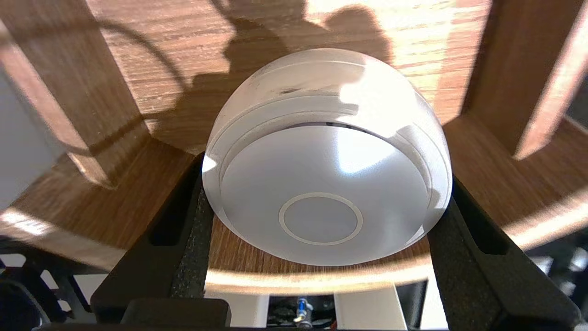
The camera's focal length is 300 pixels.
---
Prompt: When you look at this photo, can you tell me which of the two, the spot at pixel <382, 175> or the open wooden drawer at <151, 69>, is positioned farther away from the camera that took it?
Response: The open wooden drawer at <151, 69>

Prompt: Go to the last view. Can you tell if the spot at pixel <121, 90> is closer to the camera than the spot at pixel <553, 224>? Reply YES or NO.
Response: NO

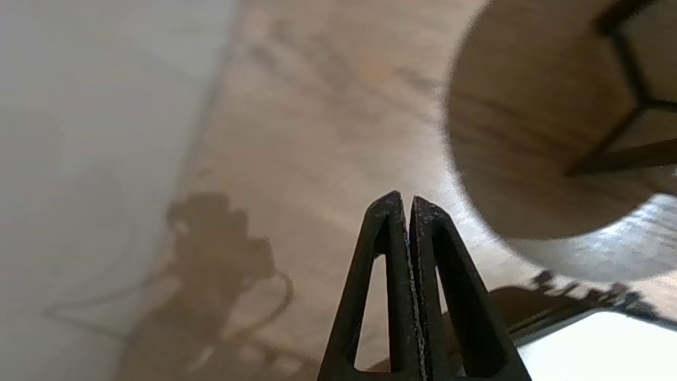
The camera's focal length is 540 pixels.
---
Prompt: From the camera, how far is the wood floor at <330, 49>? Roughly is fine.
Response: Approximately 806 millimeters

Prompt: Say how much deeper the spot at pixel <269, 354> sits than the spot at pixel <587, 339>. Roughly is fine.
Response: Approximately 361 millimeters

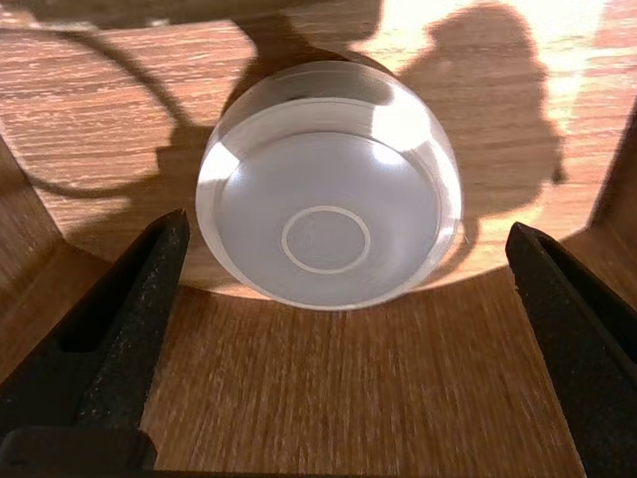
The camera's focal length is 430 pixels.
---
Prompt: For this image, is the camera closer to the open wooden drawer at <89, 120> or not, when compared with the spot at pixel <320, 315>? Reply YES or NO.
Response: YES

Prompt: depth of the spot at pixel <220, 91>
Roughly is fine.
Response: Approximately 167 millimeters

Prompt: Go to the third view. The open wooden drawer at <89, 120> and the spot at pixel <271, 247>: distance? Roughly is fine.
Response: Approximately 103 millimeters

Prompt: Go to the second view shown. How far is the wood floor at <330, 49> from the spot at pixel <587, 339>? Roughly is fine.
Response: Approximately 524 millimeters

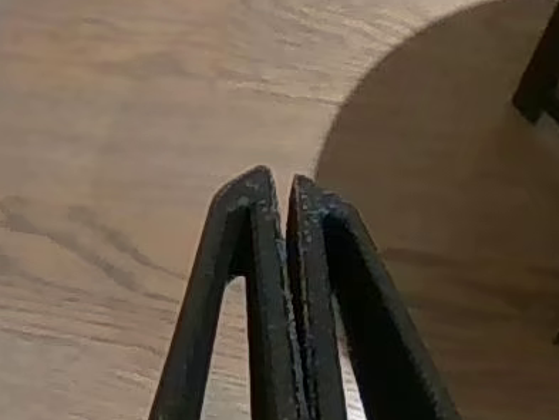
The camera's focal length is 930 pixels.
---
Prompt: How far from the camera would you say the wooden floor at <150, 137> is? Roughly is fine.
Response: Approximately 817 millimeters

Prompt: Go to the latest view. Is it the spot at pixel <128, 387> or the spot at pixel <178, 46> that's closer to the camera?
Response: The spot at pixel <128, 387>

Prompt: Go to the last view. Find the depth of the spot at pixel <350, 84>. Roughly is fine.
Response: Approximately 851 millimeters

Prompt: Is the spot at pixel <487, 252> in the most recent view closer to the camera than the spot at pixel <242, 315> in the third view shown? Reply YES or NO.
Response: NO

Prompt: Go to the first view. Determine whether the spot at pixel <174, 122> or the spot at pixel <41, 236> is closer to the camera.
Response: The spot at pixel <41, 236>

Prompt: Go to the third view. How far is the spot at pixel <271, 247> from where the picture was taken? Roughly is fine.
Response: Approximately 135 millimeters

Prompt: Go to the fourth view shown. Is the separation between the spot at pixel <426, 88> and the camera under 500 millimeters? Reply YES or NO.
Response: NO

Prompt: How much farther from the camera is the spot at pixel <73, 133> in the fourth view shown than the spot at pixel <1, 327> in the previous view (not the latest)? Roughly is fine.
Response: 639 millimeters

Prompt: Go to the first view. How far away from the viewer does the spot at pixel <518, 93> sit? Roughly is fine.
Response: Approximately 178 millimeters

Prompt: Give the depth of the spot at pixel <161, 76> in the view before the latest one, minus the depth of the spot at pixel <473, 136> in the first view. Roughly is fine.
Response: -50 millimeters

